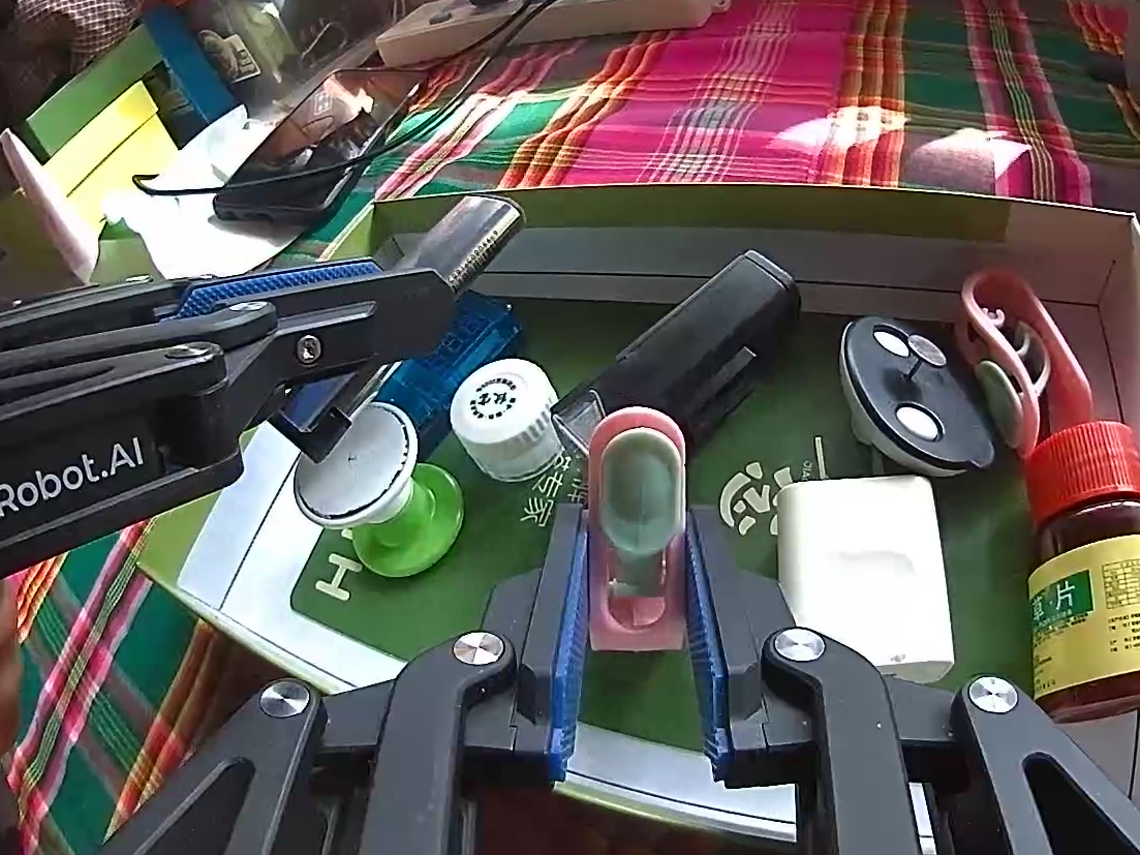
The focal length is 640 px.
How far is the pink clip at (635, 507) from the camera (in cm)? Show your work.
True size ≈ 4.4 cm
Edges: (635, 407), (637, 650)
Size in pixels = √((637 − 635)² + (650 − 407)²) = 243 px
Depth = focal length × true size ÷ size in pixels = 640 × 4.4 ÷ 243 = 11.6 cm
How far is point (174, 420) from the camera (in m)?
0.061
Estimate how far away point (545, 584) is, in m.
0.094
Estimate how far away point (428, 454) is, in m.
0.173
